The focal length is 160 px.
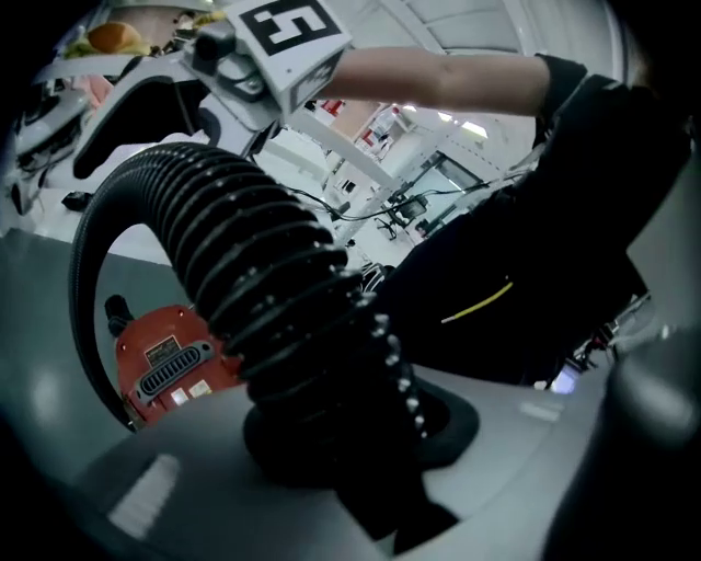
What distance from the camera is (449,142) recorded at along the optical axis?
319.8 centimetres

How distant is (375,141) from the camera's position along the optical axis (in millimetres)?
552

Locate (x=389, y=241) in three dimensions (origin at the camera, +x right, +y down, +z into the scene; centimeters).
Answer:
(69.5, -79.9, 335.1)

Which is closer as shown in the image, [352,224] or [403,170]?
[403,170]

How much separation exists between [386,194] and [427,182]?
15.477 ft

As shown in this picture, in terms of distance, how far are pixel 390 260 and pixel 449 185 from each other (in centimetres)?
310.5

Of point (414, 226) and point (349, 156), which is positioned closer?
point (349, 156)

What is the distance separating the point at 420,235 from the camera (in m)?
4.104

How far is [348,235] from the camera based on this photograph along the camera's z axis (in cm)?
75.3

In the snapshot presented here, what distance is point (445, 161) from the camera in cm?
386.4

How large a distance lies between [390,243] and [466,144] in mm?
3036

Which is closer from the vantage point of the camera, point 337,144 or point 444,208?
point 337,144

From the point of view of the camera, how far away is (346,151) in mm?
441

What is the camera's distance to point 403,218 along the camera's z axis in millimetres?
3438

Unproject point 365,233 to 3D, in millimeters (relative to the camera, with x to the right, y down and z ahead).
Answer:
(161, -792, 2777)

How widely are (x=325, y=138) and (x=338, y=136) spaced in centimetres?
3.9

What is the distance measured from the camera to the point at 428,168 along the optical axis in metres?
4.179

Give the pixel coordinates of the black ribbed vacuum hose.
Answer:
[257, 273]
